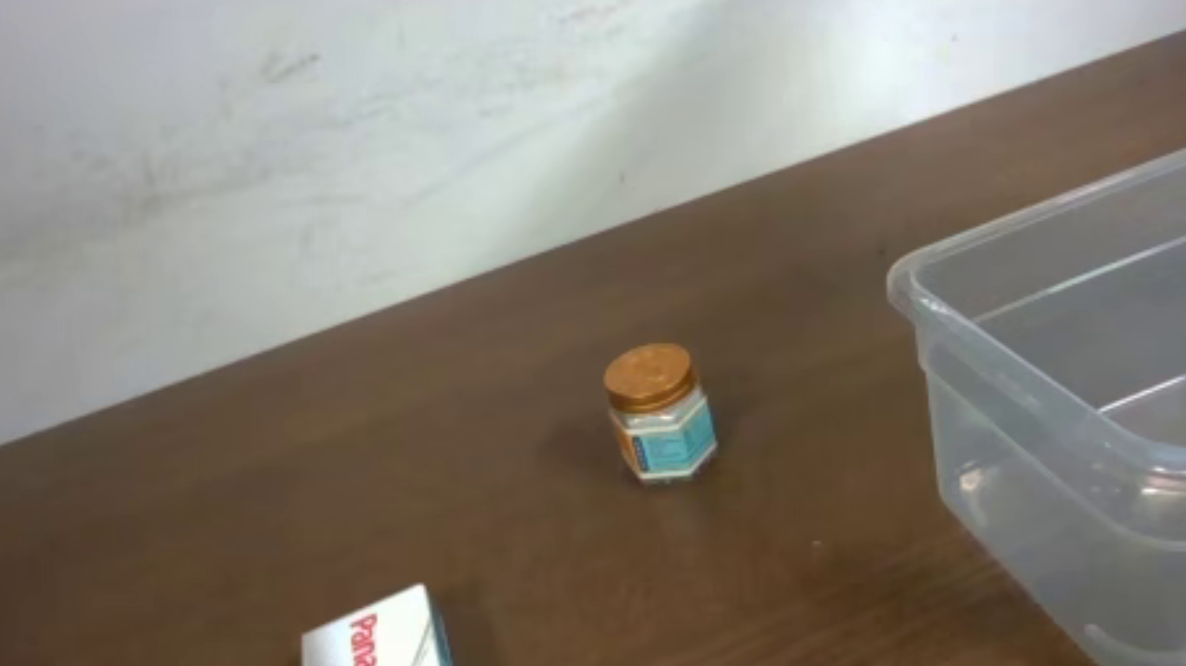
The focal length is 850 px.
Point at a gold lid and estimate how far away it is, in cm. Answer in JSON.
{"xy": [648, 375], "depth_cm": 36.8}
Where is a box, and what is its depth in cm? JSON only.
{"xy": [1184, 323], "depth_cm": 32.8}
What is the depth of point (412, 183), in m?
0.580
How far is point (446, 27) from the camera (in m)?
0.535
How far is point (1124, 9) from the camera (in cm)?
63.5
